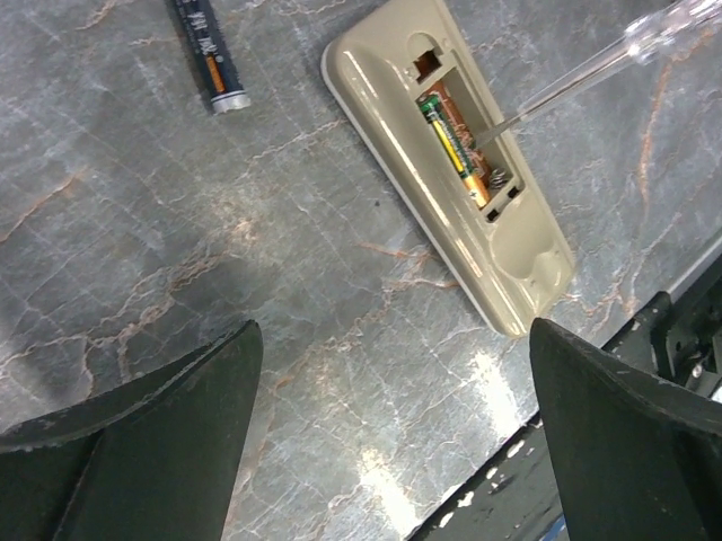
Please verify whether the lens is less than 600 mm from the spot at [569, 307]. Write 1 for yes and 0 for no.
1
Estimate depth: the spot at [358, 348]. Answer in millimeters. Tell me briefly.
The spot at [358, 348] lies at roughly 176 mm from the camera.
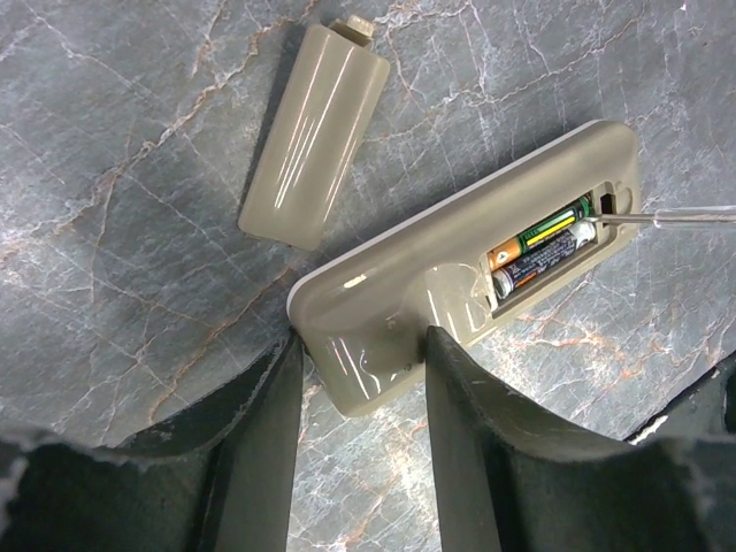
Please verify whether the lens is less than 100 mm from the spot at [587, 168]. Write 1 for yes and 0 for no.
0
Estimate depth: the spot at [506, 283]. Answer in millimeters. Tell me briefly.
The spot at [506, 283] lies at roughly 157 mm from the camera.
